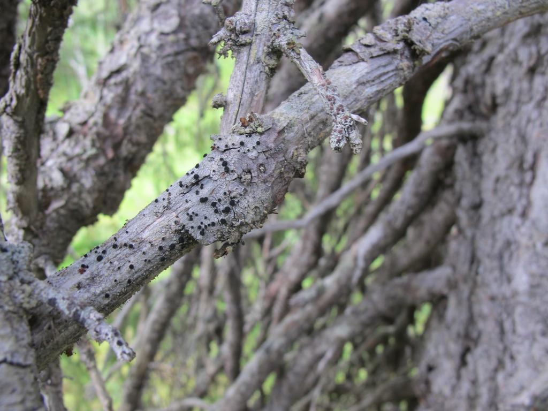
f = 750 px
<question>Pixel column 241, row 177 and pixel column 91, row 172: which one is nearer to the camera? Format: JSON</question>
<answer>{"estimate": "pixel column 241, row 177"}</answer>
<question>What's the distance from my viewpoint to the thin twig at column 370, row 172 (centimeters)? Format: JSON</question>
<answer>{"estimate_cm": 22.8}</answer>
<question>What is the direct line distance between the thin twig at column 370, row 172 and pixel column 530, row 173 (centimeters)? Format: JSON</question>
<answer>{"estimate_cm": 4.6}</answer>
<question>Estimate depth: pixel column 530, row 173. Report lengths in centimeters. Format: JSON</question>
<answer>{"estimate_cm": 21.0}</answer>
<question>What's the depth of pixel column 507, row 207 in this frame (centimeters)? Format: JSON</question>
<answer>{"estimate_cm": 21.5}</answer>
